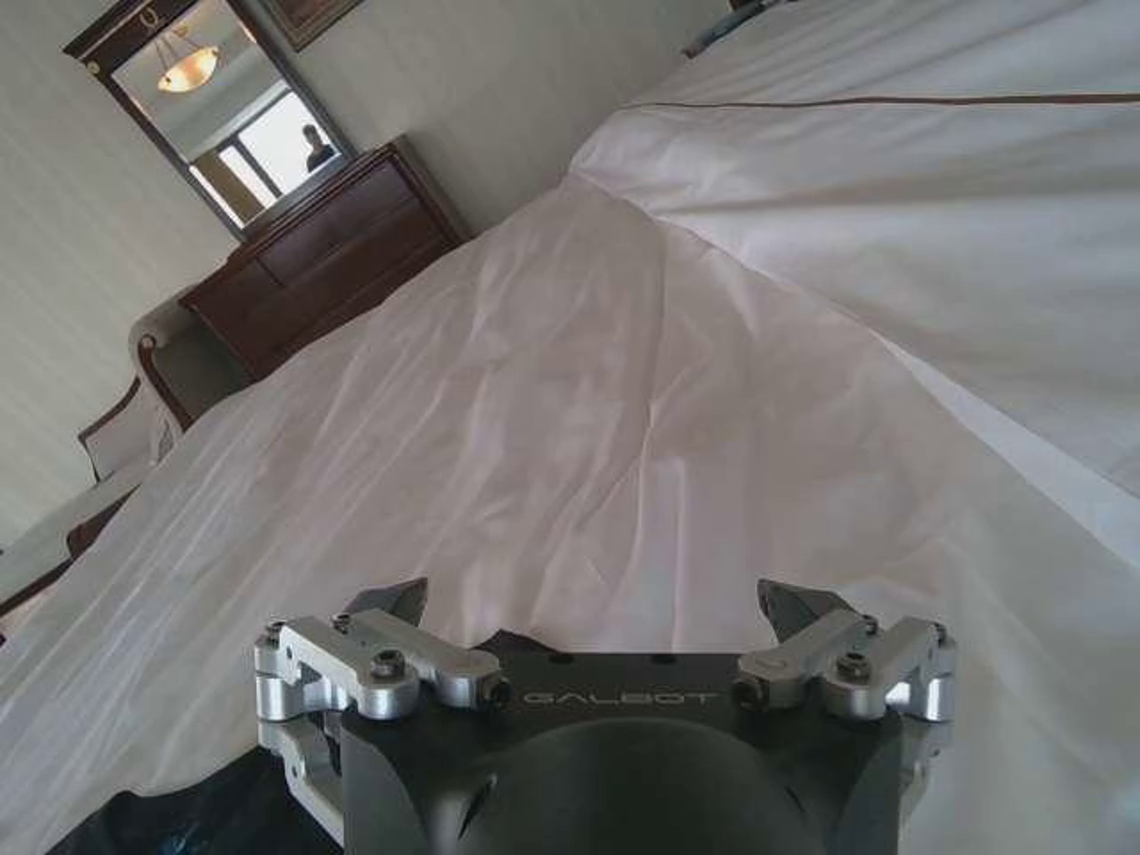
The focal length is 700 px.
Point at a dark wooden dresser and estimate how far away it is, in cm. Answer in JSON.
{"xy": [330, 259], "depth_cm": 296.4}
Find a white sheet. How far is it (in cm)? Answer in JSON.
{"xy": [595, 426], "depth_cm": 55.2}
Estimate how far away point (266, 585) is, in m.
0.68
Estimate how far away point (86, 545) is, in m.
1.76
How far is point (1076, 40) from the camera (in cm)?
41.1
